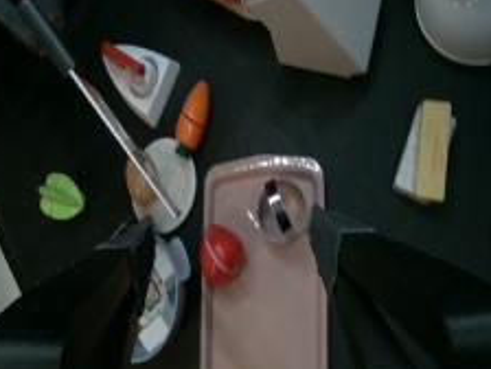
| grip width for the tomato | 5 cm |
| Euclidean distance the carrot located at (193, 113) to the pink cutting board located at (266, 339) | 23 cm |
